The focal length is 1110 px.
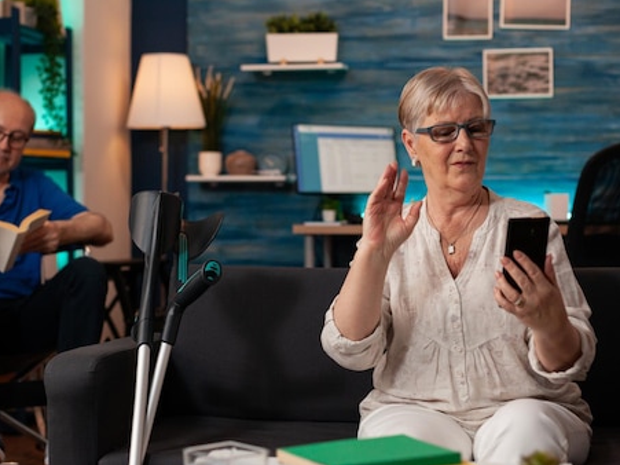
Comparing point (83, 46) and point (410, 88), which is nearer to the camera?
point (410, 88)

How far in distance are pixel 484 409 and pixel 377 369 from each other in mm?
242

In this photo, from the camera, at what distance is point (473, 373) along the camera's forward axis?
220cm

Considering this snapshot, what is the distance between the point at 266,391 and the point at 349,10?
3348 millimetres

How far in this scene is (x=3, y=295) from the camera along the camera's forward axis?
3.56 meters

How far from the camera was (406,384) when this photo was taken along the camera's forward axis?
2.24 meters

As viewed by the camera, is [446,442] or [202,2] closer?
[446,442]

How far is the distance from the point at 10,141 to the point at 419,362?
193 cm

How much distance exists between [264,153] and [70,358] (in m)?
3.52

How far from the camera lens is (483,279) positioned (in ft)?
7.38

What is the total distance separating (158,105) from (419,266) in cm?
337

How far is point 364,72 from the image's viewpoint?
5.60 metres

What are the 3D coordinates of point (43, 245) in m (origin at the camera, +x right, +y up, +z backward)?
(-0.84, -0.04, -3.46)

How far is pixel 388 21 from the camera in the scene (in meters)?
5.57

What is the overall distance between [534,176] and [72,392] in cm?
371

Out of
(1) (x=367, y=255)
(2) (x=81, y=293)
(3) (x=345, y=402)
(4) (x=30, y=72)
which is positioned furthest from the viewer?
(4) (x=30, y=72)

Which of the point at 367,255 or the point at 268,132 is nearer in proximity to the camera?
the point at 367,255

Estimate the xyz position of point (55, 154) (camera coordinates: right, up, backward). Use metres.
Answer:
(-1.08, 0.33, -4.68)

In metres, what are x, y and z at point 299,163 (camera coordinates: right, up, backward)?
(-0.05, 0.33, -5.22)

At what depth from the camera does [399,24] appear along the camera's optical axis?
18.3 ft

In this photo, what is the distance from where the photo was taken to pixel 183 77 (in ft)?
17.8

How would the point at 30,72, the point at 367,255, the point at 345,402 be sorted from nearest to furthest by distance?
the point at 367,255 < the point at 345,402 < the point at 30,72

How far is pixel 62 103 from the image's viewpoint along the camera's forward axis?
499 centimetres
